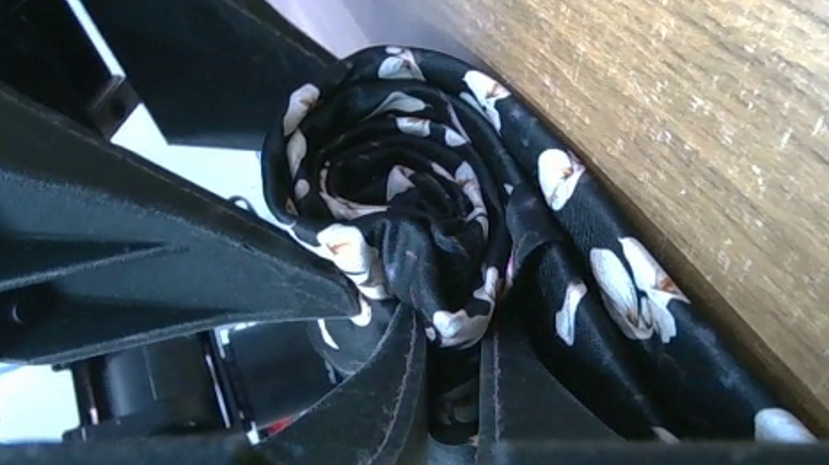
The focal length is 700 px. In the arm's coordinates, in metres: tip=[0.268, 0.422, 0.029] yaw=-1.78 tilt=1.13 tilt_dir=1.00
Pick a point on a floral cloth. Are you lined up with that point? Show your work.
Floral cloth: at (410, 173)
Where the gripper would land if it went straight down: (464, 317)
Error right in the image ≈ -0.015 m
Error up in the image ≈ 0.028 m
Image right, in the arm's axes = (cos(yaw), sin(yaw)) = (cos(-1.78), sin(-1.78)) = (-0.208, -0.978)
Image up, in the arm's axes = (-sin(yaw), cos(yaw)) = (0.978, -0.208)
Move = error right × image right + error up × image up = -0.015 × (-0.208, -0.978) + 0.028 × (0.978, -0.208) = (0.031, 0.009) m
Target = tip + move = (0.268, 0.422) + (0.031, 0.009) = (0.299, 0.431) m
Distance to move = √(0.031² + 0.009²) = 0.032 m
Lined up (within 0.02 m)? 0.032 ≥ 0.02, so no
